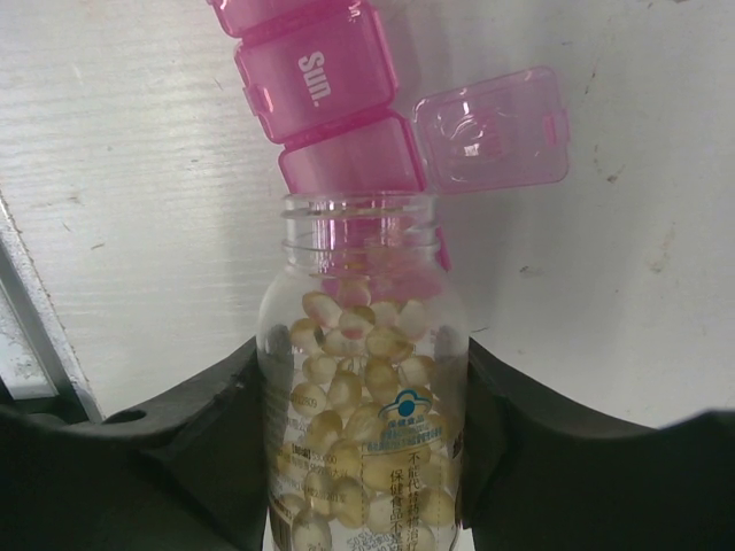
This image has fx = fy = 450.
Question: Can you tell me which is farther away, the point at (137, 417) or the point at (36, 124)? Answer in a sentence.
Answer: The point at (36, 124) is the more distant one.

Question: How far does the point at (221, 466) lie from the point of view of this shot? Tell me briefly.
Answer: 3.1 inches from the camera.

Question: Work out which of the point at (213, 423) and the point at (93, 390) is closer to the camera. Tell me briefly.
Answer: Closer: the point at (213, 423)

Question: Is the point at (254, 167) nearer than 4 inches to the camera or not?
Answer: No

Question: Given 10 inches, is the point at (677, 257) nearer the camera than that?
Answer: Yes

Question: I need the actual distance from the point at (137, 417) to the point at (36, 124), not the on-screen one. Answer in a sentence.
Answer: I get 4.9 inches.

